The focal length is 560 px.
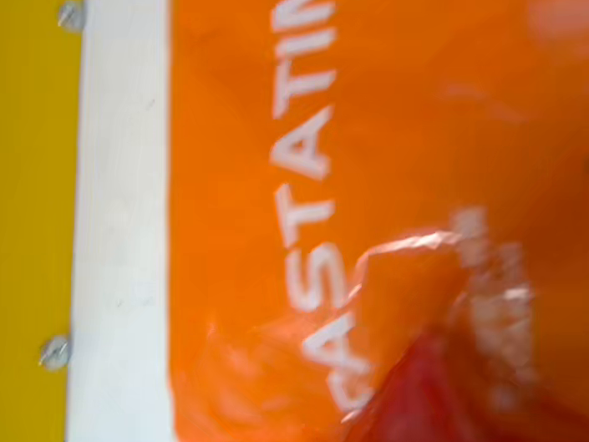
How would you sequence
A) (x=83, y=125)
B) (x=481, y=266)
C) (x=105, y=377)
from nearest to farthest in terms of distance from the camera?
1. (x=481, y=266)
2. (x=105, y=377)
3. (x=83, y=125)

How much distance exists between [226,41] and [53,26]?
14.2 cm

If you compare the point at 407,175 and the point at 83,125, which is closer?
the point at 407,175

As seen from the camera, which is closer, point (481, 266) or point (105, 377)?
point (481, 266)

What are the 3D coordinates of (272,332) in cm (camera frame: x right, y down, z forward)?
(-0.3, 2.6, 14.7)

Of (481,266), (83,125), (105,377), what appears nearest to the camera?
(481,266)

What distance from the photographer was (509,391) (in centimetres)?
11.0

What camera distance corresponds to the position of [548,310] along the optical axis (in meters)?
0.102

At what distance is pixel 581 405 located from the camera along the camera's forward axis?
0.099 metres

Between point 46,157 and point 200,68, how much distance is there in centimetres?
12.1

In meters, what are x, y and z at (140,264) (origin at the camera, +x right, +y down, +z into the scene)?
(-0.051, 0.015, 0.237)

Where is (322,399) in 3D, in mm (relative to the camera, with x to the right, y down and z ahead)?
(9, 42, 148)

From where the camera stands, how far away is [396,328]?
0.409ft

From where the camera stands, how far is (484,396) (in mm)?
114

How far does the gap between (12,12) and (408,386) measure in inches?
8.34

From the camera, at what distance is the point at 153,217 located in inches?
9.27

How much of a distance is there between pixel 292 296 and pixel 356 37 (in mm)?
58

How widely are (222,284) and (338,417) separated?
0.144ft

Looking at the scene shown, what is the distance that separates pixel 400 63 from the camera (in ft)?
0.387

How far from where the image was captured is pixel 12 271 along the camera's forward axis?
0.242 meters

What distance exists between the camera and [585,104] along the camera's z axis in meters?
0.094

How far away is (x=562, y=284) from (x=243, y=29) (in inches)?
3.74
